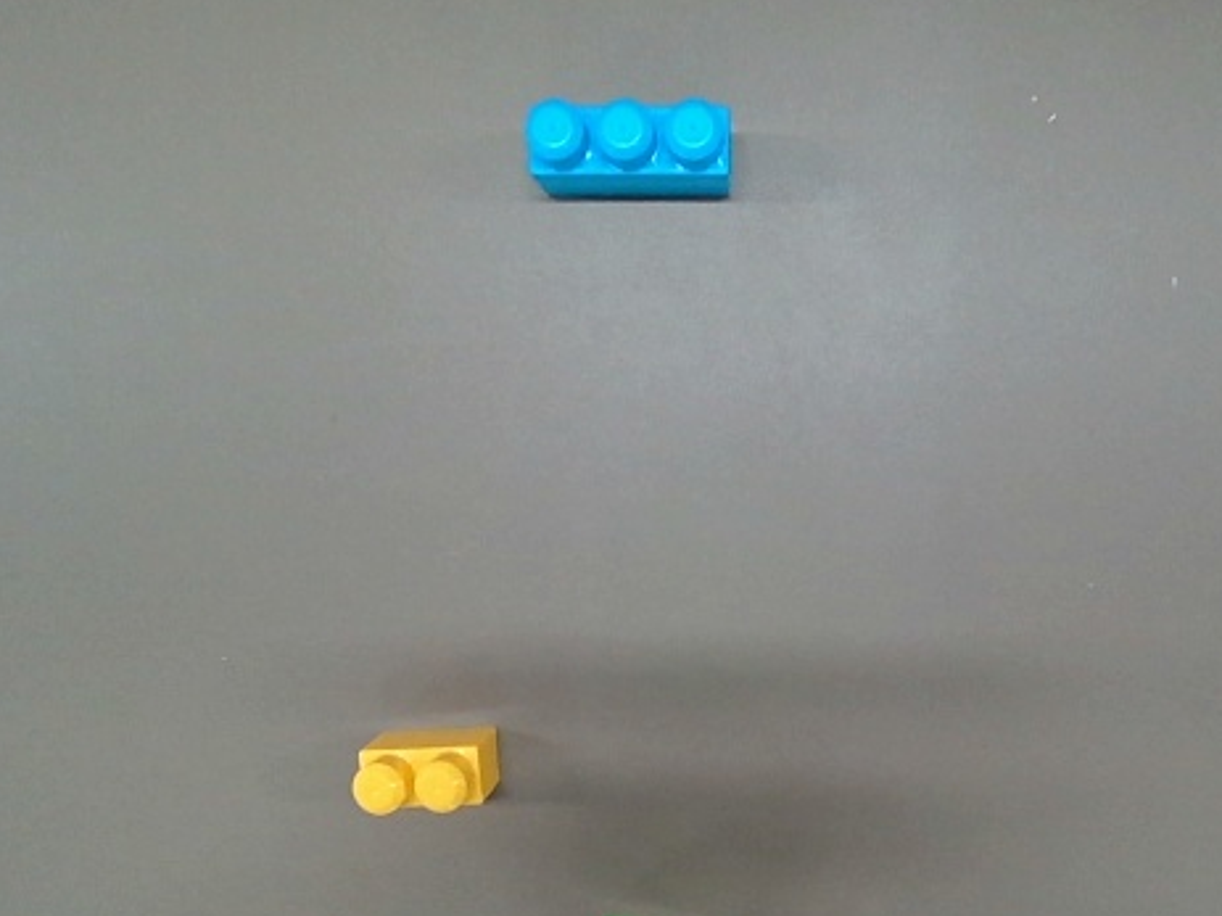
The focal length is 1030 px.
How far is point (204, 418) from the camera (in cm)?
53.7
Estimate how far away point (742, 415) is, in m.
0.528
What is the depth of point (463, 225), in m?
0.520
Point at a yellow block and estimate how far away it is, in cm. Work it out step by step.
Pixel: (439, 769)
Edges: (356, 773), (496, 767)
Apparent size = √((496 − 356)² + (773 − 767)²) = 140 px
Physical size ≈ 6.9 cm
Depth = focal length × physical size ÷ apparent size = 1030 × 6.9 ÷ 140 = 50.8 cm
